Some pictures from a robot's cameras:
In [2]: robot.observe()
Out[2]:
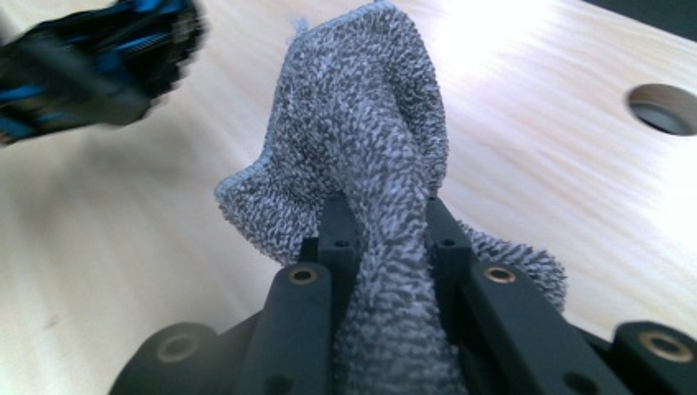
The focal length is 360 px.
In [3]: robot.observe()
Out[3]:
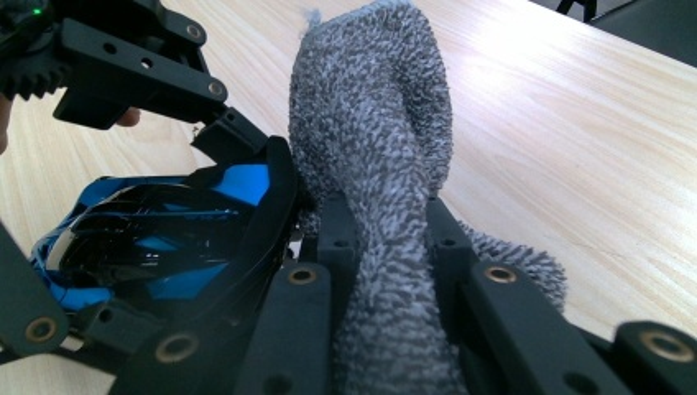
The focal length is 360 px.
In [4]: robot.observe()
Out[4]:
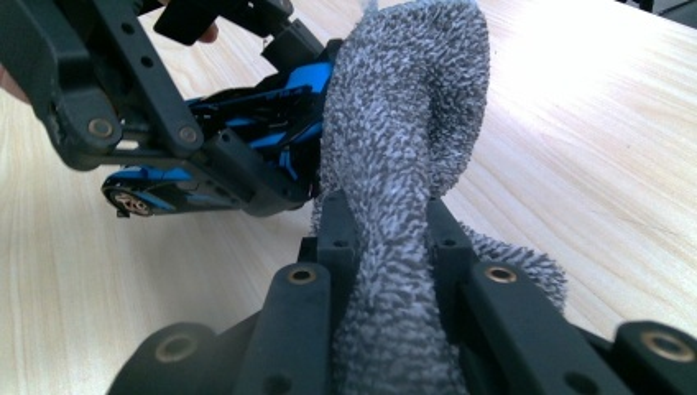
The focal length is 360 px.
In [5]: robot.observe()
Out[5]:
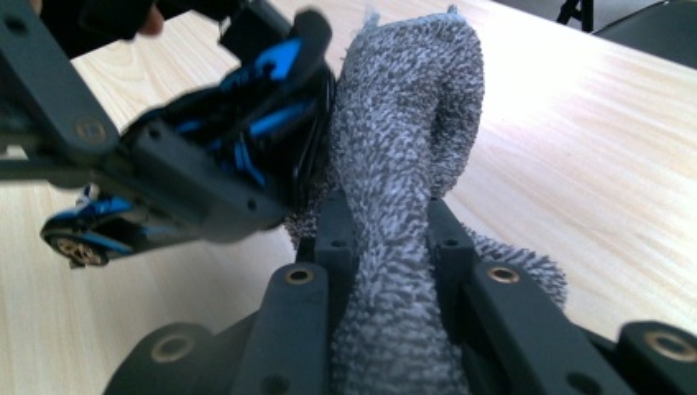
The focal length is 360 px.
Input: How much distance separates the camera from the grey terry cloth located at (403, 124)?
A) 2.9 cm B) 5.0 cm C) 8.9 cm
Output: C)
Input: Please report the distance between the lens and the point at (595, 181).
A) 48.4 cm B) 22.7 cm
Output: B)
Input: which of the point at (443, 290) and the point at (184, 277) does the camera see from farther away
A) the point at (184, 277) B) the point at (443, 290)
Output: A)
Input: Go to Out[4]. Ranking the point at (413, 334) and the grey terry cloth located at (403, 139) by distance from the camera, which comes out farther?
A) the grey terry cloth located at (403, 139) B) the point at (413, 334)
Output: A)
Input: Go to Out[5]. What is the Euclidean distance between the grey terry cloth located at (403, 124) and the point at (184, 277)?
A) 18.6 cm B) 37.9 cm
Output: A)
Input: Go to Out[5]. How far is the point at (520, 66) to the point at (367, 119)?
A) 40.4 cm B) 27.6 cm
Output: B)
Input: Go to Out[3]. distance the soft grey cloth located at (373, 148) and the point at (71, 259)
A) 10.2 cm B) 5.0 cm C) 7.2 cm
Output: A)
